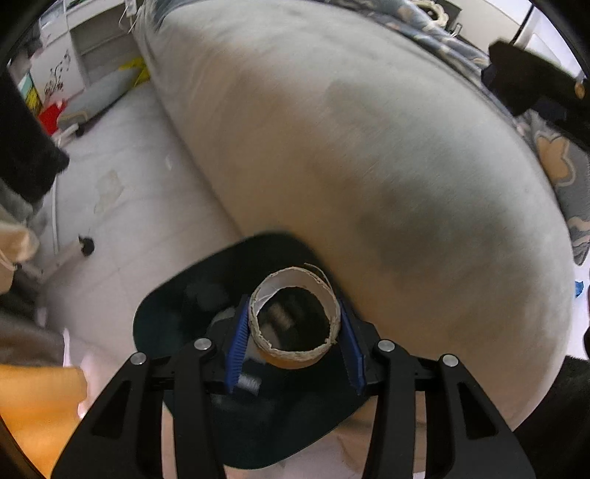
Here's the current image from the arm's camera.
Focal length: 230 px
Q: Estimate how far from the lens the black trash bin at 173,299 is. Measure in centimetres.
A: about 22.0 cm
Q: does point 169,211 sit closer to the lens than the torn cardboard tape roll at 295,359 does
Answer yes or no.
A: no
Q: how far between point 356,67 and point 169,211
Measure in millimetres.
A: about 538 mm
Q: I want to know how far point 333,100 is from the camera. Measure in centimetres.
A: about 15.1 cm
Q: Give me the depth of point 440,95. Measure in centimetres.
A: about 16.1 cm
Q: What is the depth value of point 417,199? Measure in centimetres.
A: about 12.6 cm
